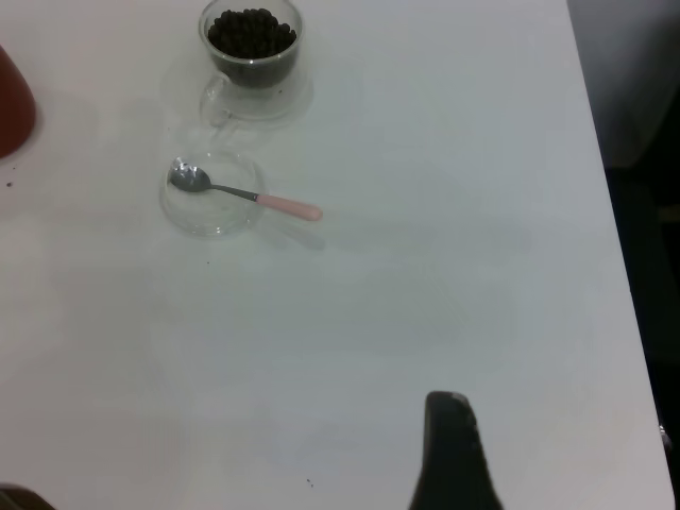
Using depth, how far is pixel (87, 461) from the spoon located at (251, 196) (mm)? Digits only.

235

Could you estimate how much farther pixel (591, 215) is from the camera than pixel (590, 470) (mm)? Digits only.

100

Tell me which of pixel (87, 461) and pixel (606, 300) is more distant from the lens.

pixel (606, 300)

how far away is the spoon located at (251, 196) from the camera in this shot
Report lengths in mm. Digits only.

538

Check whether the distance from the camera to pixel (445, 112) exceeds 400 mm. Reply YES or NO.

YES

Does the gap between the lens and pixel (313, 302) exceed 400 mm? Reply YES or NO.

YES

